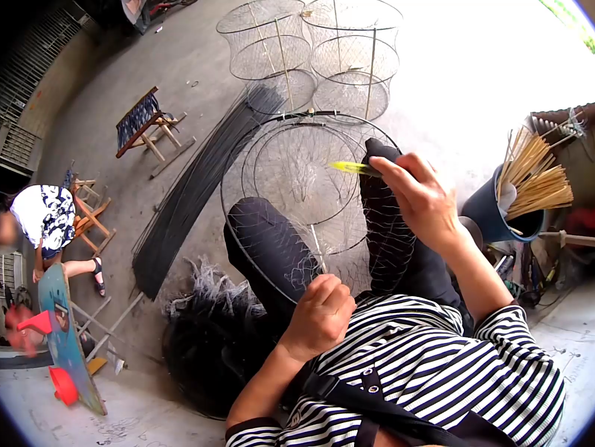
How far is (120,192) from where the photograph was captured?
105.7 cm

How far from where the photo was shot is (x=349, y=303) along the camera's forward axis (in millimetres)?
297

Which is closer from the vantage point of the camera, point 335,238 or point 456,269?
point 456,269

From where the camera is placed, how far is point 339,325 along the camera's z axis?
0.910 ft

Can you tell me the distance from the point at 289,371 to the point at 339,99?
38.27 inches

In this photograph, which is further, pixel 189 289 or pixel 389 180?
pixel 189 289

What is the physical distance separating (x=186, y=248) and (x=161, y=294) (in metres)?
0.259

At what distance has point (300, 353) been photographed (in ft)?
0.948

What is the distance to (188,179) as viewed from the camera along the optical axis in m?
0.934

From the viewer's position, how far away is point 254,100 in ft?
3.068

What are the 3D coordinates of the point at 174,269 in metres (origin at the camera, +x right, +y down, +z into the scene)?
(-0.532, 0.198, 0.875)

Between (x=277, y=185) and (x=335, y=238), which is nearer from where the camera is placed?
(x=335, y=238)

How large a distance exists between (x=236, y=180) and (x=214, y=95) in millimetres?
564

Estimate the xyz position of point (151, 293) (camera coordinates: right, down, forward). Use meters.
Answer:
(-0.692, 0.333, 0.890)

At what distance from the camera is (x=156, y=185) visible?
99.7 cm

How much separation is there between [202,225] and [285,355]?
2.433 feet

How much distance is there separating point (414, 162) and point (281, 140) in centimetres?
76.9

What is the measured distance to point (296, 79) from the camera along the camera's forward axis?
951 millimetres

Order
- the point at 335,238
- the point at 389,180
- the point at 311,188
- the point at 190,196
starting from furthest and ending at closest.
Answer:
the point at 190,196, the point at 311,188, the point at 335,238, the point at 389,180

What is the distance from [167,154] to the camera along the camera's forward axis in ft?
3.233

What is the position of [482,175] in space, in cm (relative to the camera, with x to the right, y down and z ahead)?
(77.7, -20.2, 71.6)

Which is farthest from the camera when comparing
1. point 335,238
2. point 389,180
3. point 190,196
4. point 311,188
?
point 190,196

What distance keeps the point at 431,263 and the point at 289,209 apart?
1.742 ft
